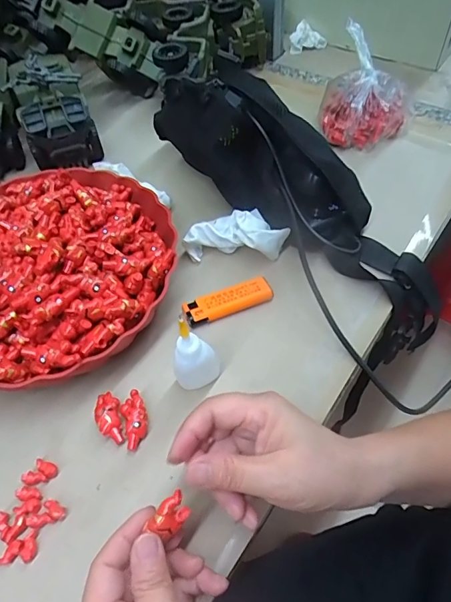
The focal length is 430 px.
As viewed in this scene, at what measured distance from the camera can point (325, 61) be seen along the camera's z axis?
71.5 cm

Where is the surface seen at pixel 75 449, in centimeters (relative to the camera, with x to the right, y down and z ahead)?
(-11.2, 11.1, 32.0)

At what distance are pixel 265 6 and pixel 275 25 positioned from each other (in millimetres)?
33

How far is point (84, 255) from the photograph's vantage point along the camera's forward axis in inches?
13.72

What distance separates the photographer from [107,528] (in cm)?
28.9

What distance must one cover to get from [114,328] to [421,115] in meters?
0.498

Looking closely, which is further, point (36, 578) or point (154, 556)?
point (36, 578)

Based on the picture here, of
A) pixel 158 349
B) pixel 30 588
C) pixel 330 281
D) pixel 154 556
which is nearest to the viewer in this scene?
pixel 154 556

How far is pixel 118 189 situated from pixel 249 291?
0.175m

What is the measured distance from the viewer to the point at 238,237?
1.324 feet

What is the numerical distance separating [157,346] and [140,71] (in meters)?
0.417

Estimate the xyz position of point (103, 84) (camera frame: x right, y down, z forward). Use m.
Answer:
(-0.192, -0.339, 0.670)

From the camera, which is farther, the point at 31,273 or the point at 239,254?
the point at 239,254

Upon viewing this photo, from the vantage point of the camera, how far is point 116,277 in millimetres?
349

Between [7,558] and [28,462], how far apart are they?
0.204ft

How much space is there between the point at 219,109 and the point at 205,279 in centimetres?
15.8

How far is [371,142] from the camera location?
0.506 m

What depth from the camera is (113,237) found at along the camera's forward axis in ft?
1.242

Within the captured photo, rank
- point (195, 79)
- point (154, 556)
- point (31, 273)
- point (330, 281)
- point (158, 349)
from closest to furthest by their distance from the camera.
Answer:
point (154, 556) → point (31, 273) → point (158, 349) → point (330, 281) → point (195, 79)

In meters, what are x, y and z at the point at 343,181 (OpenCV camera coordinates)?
(0.116, -0.118, 0.421)

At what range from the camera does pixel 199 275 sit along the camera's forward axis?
421 mm

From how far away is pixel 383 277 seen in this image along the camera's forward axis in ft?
1.321

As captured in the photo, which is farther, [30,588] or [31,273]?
[31,273]
